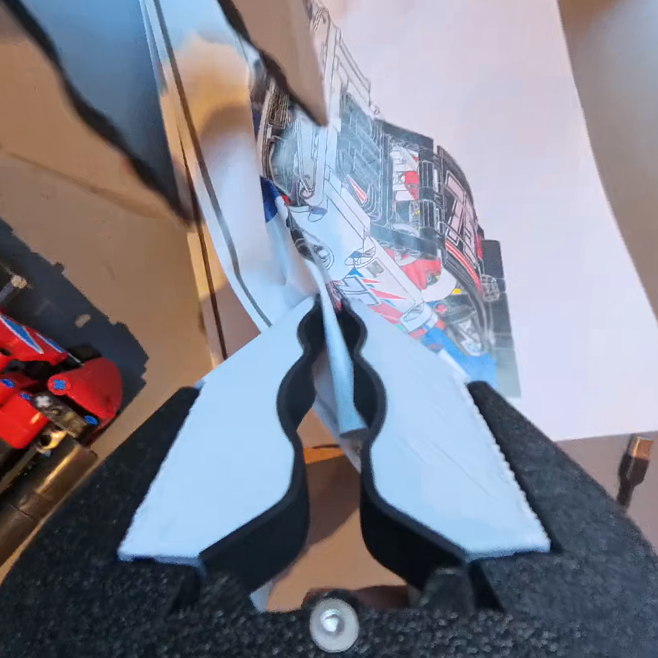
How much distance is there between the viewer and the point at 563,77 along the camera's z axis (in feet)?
0.744

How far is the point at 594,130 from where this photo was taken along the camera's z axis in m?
0.249

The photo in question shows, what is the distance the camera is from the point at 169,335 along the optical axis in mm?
232

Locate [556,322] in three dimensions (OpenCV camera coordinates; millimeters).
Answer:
(88, -2, 166)

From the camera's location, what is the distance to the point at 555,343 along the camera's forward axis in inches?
6.42

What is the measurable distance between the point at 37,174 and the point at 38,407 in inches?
4.97

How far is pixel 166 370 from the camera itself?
233 mm

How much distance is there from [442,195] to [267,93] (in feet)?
0.309

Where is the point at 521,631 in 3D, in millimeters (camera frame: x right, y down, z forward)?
(23, 36, 49)

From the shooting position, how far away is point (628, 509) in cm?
26.7

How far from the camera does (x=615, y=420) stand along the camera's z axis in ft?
0.516

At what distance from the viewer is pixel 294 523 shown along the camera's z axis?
70 mm

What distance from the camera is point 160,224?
0.748 feet

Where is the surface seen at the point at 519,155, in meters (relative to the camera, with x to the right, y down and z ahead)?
(0.084, -0.076, 0.193)
